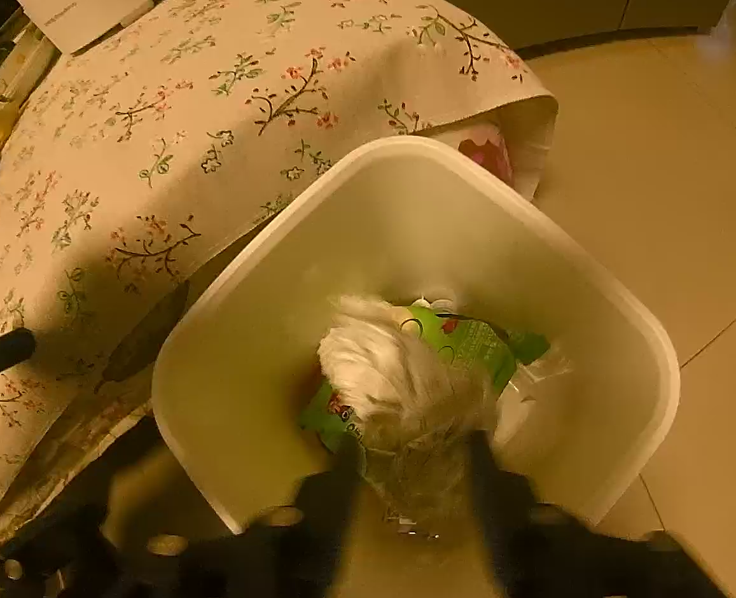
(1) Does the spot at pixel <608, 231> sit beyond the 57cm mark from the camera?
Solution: No.
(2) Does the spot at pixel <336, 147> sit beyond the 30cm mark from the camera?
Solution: No.
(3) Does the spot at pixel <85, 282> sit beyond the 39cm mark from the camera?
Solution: No.
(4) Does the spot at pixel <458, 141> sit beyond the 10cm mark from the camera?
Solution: Yes.
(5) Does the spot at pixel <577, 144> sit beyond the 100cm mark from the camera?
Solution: No.
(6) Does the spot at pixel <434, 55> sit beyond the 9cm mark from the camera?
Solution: Yes.
